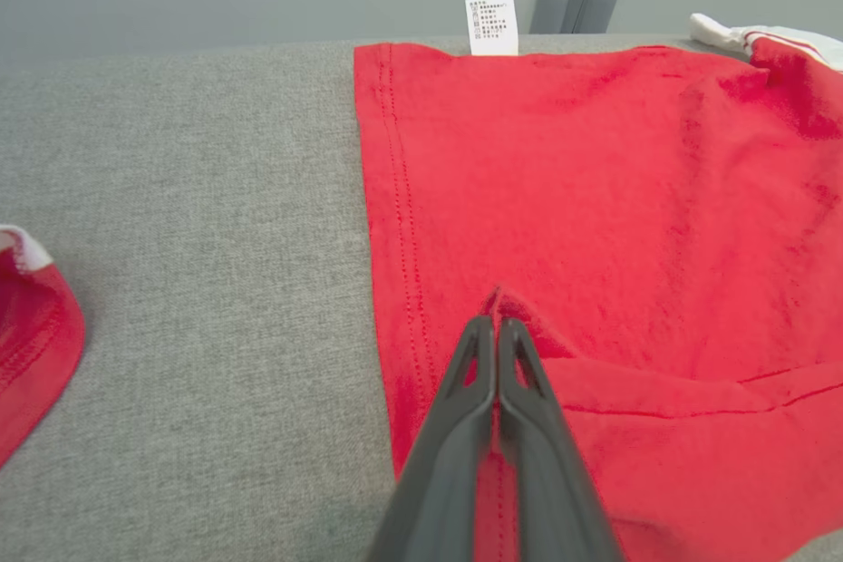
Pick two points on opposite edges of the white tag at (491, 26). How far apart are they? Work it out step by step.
Real span ≈ 2.5 cm
Edge pixels: (467, 29), (516, 24)
Apparent span = √((516 - 467)² + (29 - 24)²) = 49 px
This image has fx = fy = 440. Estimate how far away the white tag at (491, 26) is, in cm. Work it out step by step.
Depth = focal length × real span / apparent span = 440 × 2.5 / 49 = 22.4 cm
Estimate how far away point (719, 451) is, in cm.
13.5
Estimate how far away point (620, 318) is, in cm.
16.2
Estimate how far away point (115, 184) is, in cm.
16.7
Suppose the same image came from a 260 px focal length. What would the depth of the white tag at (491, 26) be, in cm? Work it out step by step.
Depth = focal length × real span / apparent span = 260 × 2.5 / 49 = 13.3 cm
